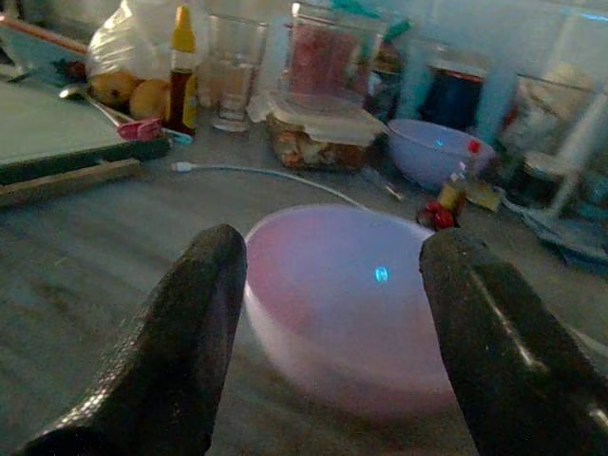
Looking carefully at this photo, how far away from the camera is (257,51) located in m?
0.521

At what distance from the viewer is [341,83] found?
1.581 ft

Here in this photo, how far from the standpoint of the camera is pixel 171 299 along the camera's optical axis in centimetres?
6.5

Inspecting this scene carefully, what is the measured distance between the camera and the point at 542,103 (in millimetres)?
474

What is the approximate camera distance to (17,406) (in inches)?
5.77

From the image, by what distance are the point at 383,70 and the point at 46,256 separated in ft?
1.544

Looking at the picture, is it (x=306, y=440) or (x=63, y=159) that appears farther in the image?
(x=63, y=159)

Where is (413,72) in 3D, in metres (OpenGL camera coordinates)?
(0.158, 0.215, -0.548)

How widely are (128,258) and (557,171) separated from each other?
1.505ft

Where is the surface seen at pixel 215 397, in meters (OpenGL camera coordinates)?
(-0.017, -0.034, -0.073)

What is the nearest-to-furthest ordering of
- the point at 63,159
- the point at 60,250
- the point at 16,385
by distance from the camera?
1. the point at 16,385
2. the point at 60,250
3. the point at 63,159

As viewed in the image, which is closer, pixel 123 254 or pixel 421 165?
pixel 123 254

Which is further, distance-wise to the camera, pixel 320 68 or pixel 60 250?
pixel 320 68

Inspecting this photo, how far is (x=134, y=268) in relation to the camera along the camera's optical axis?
0.229 m

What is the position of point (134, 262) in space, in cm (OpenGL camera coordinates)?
(-10.4, -2.5, -23.3)

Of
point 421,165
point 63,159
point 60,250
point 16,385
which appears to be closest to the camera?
point 16,385

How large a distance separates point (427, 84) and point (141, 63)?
1.259 feet

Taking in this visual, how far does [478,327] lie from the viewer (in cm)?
7.0

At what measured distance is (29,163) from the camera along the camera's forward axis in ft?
0.974

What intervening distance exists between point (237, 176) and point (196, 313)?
32.4cm

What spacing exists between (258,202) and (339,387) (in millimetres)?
221

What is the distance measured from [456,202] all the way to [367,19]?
0.242m

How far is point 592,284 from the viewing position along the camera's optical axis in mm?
340
